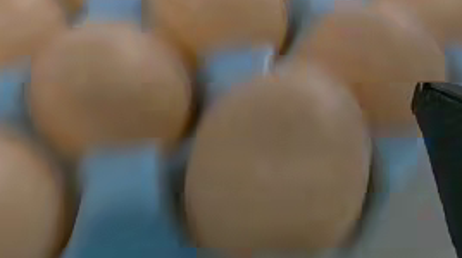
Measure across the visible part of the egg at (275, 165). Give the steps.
Actual size ≈ 3.8 cm
Edges: (188, 165), (369, 165)
Size in pixels = 369 − 188 = 181 px
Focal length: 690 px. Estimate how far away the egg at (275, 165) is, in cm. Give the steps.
Distance = focal length × actual size ÷ size in pixels = 690 × 3.8 ÷ 181 = 14.5 cm
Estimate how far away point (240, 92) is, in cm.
14.8
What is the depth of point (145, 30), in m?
0.185
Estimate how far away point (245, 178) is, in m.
0.138
